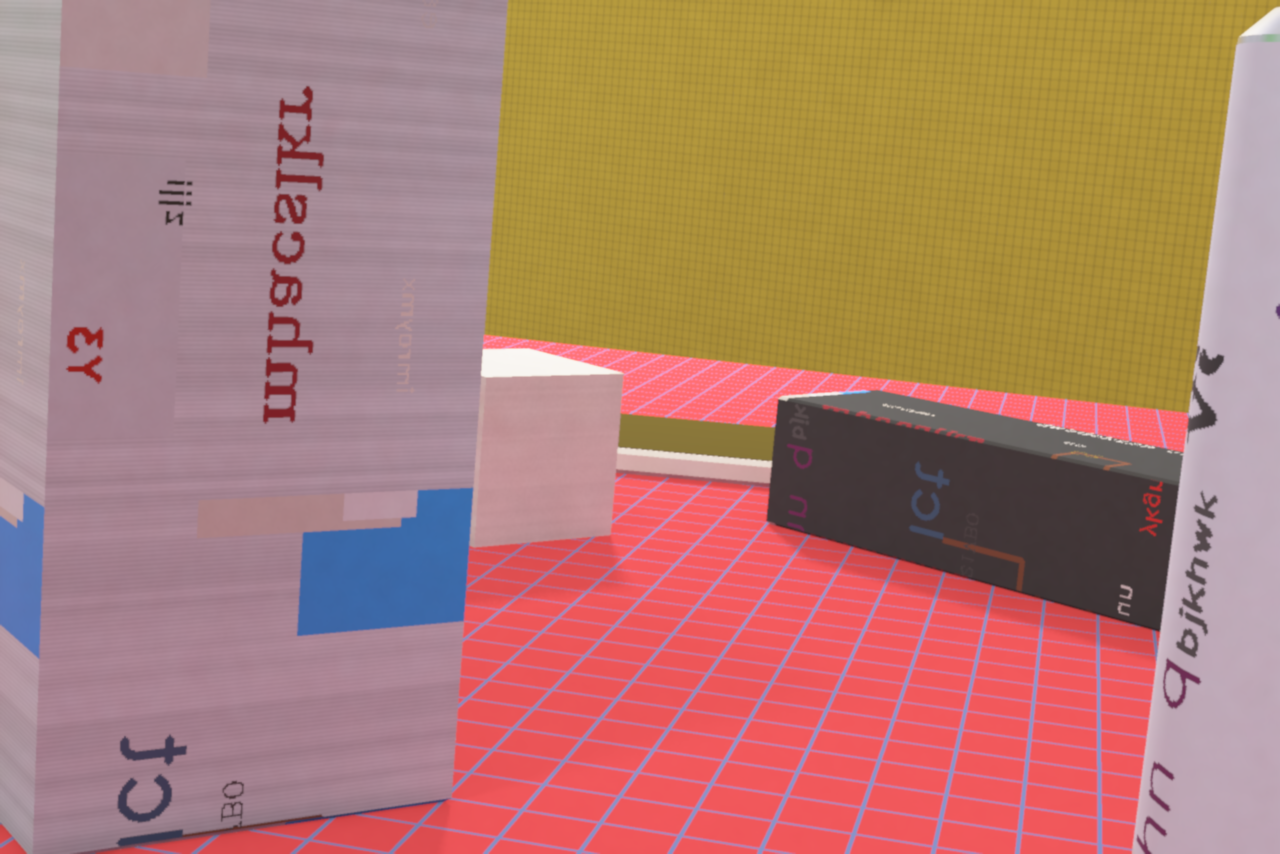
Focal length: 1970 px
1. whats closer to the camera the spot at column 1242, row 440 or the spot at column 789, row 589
The spot at column 1242, row 440
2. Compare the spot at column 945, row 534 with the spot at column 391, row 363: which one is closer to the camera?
The spot at column 391, row 363
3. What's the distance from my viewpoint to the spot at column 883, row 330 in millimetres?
Approx. 4133 millimetres
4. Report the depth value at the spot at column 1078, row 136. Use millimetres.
Approx. 3842 millimetres
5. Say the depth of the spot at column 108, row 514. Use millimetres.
Approx. 280 millimetres
